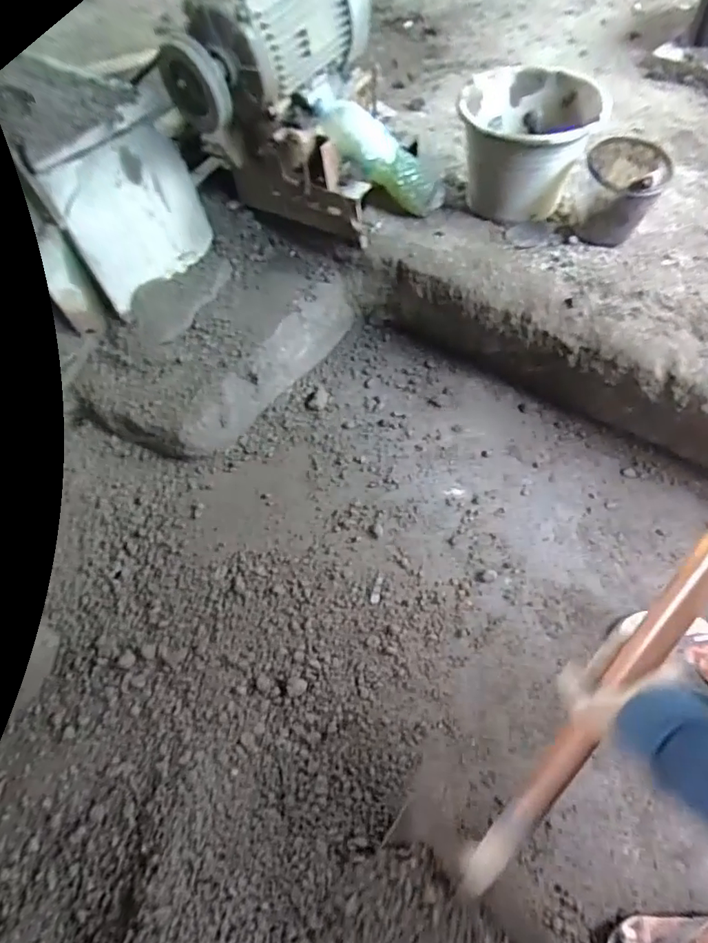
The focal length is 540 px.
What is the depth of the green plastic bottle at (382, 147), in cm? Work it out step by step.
Opposite edges: (302, 93), (440, 206)
True span: about 34.5 cm
Span in pixels = sqrt((440 - 302)^2 + (206 - 93)^2) = 178 px
Distance = focal length * true span / span in pixels = 540 * 34.5 / 178 = 104.7 cm
